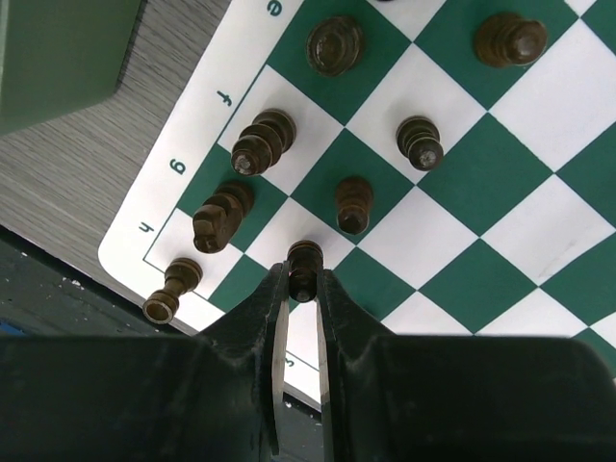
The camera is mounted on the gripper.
From where the picture was taken, the point at (x=322, y=127) is about fourteen centimetres away.
From where the picture was taken, the point at (x=455, y=264) is about seventeen centimetres away.
The point at (x=143, y=275) lies at roughly nineteen centimetres from the camera.
The camera is separated from the point at (x=468, y=190) by fifteen centimetres.
The Euclidean distance from the point at (x=106, y=71) to the point at (x=143, y=275) measures ten centimetres.
Relative to the camera, the point at (x=266, y=262) is deeper than the point at (x=106, y=71) by four centimetres.
The range from the camera to the point at (x=330, y=223) is sixteen centimetres.
The 3D distance between the point at (x=455, y=264) and the point at (x=330, y=223) comes to six centimetres.
